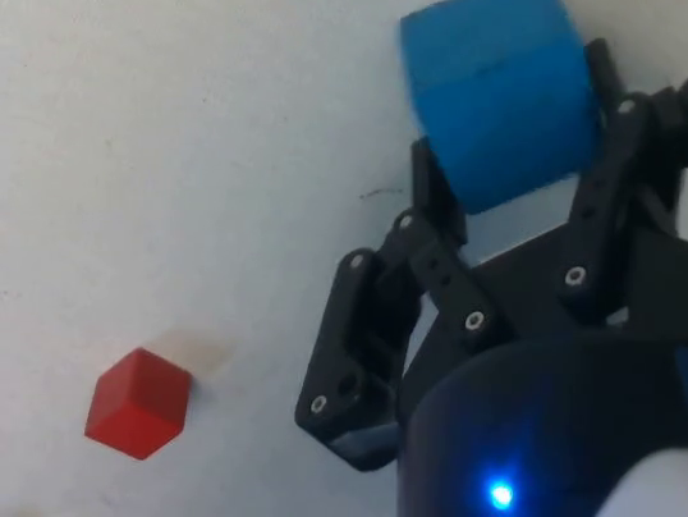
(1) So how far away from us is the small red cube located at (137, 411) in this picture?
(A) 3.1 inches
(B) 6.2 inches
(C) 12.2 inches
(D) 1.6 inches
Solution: (C)
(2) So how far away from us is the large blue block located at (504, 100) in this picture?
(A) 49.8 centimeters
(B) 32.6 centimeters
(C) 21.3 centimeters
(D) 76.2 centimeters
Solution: (C)
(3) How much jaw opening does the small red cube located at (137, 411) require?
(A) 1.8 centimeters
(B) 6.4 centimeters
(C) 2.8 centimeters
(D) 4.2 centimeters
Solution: (D)
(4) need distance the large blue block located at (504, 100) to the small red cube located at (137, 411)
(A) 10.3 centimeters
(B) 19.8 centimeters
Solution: (B)
